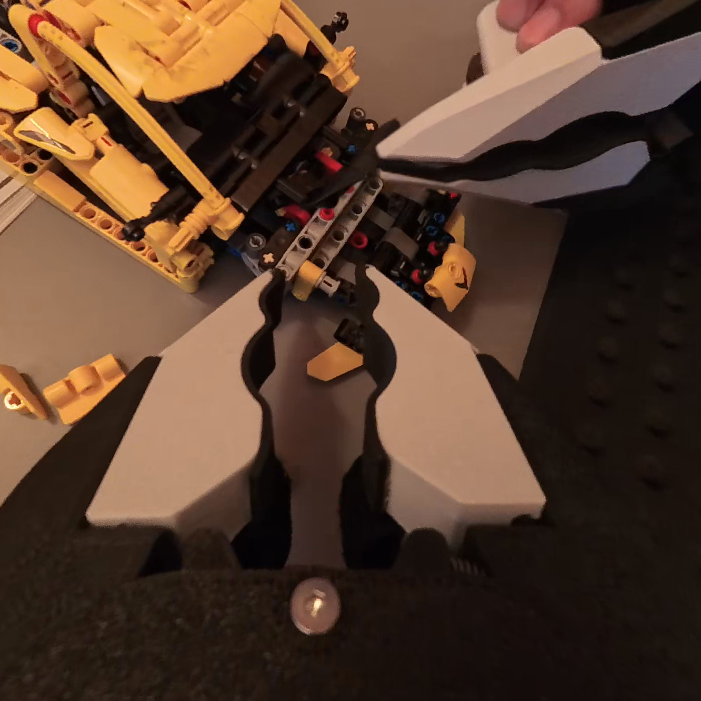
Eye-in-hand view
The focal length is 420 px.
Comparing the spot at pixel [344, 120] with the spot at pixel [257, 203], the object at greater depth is the spot at pixel [344, 120].
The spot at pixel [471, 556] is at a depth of 0.07m.
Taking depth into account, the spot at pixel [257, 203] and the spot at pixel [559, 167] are 0.11m apart.
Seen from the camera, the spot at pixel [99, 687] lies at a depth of 0.05m.
